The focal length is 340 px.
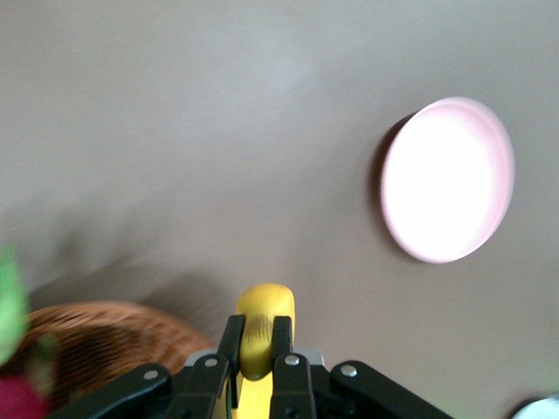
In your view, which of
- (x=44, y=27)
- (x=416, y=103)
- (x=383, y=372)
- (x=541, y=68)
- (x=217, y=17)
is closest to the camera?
(x=44, y=27)

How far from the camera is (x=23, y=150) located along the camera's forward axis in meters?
0.285

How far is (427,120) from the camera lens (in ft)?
1.319

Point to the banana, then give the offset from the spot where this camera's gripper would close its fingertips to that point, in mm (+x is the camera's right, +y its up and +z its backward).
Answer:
(263,315), offset (2, 11, 7)

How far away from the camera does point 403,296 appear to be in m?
0.430

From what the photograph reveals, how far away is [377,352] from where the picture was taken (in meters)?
0.427

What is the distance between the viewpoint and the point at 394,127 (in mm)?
398

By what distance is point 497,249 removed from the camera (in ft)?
1.558

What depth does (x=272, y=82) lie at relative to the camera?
347 mm

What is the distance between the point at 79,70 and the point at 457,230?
45.3 centimetres

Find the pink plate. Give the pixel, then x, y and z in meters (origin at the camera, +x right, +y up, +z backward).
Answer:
(448, 179), at (0.211, 0.040, -0.424)

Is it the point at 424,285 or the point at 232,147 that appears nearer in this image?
the point at 232,147

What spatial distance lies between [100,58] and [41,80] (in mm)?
51

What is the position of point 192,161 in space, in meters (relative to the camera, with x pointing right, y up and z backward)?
(-0.087, 0.048, -0.331)

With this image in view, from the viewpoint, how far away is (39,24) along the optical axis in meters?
0.279

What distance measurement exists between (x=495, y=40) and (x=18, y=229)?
577 millimetres

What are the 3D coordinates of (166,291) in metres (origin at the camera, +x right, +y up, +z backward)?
(-0.115, -0.080, -0.336)

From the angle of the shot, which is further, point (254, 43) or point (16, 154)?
point (254, 43)

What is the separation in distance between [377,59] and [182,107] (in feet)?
0.740
